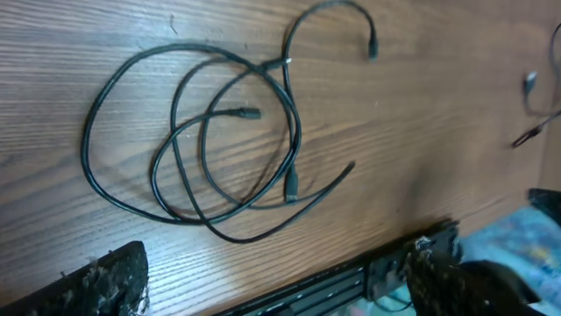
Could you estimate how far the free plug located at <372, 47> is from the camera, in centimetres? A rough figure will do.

Somewhere near 37 centimetres.

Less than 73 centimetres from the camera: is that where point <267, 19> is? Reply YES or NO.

YES

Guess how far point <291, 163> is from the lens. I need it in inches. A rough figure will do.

I'd estimate 12 inches.

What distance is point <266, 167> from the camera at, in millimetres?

327 millimetres or so.

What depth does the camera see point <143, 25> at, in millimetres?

242 millimetres.

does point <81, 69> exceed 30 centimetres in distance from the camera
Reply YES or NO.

NO

